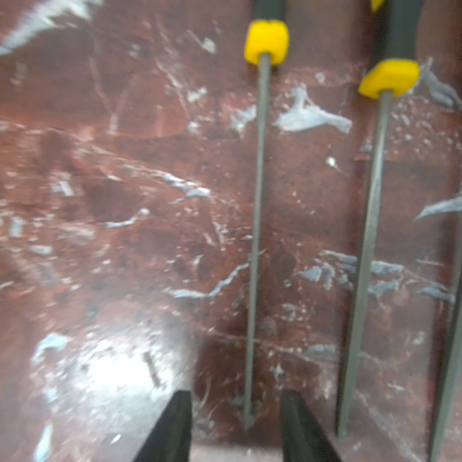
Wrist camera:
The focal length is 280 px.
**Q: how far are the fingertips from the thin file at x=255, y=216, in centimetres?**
6.1 cm.

